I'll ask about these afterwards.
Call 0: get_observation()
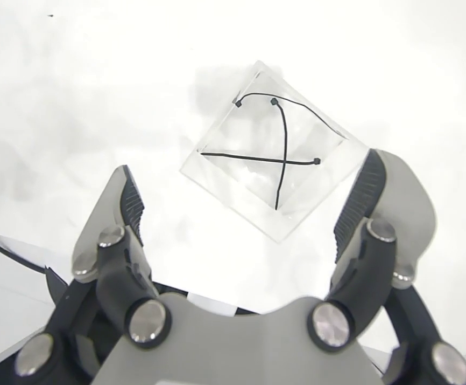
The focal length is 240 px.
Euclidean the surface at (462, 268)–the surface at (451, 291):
24 mm.
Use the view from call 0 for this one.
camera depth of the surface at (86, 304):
83 mm.
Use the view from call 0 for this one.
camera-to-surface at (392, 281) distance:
74 mm.
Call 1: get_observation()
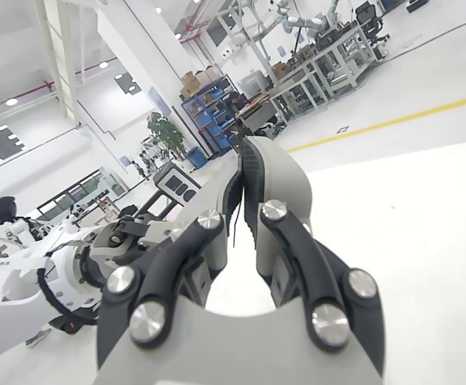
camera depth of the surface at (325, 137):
2721 mm.
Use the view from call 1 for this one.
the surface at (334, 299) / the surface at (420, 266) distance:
354 mm.
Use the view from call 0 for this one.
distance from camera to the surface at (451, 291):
231 mm.
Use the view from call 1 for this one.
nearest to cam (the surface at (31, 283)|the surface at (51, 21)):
The surface at (31, 283).
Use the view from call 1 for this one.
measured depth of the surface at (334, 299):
66 mm.
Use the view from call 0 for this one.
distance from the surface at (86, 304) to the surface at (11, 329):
1974 mm.
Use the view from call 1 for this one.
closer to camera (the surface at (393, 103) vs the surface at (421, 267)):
The surface at (421, 267).
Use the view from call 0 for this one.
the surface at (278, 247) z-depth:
239 mm.
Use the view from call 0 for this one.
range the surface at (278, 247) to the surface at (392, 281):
167 mm.
